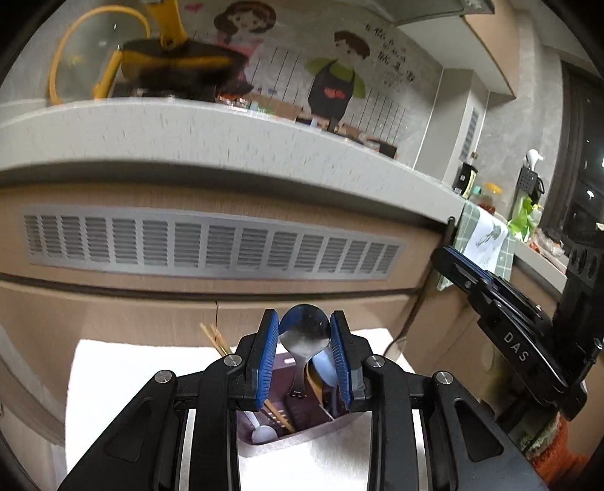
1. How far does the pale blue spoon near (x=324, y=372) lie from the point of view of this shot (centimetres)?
It's about 23.0 centimetres away.
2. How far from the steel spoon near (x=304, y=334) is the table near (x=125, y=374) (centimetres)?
My estimate is 30.0 centimetres.
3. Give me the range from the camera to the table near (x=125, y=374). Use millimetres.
Looks like 223 millimetres.
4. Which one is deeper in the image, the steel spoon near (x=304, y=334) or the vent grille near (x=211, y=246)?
The vent grille is deeper.
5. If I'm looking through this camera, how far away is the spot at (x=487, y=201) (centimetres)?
Approximately 77.4 centimetres.
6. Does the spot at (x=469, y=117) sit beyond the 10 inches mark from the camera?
Yes.
